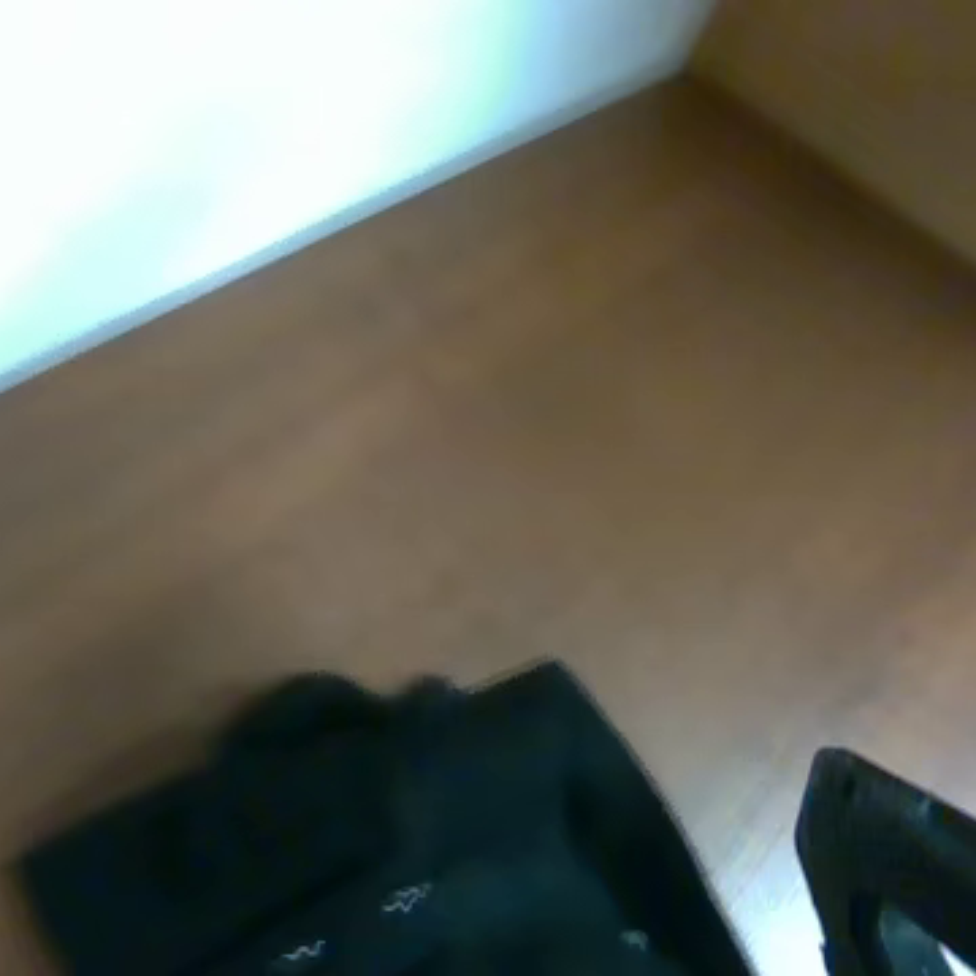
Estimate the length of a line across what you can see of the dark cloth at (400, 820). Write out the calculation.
Real size: about 23.4 cm
Edges: (90, 820), (671, 820)
Apparent size = 671 - 90 = 581 px
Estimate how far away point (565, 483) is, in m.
0.509
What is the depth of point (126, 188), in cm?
41.8
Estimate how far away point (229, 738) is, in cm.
38.7
